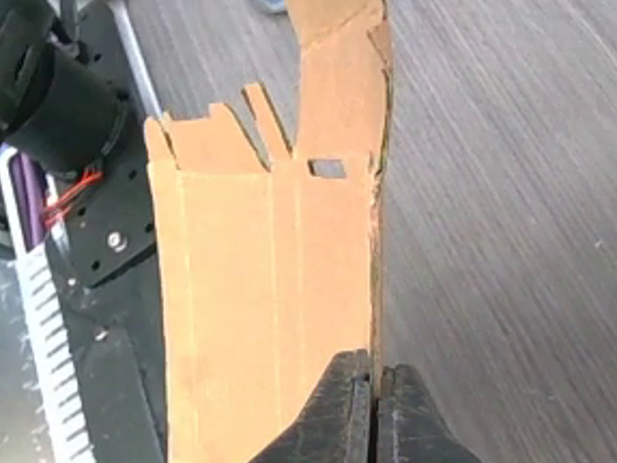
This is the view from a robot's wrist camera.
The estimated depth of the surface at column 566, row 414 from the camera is 333 millimetres.
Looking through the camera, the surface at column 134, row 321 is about 468 millimetres away.
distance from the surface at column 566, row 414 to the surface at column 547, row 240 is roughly 77 millimetres
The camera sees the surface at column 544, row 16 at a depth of 405 millimetres.
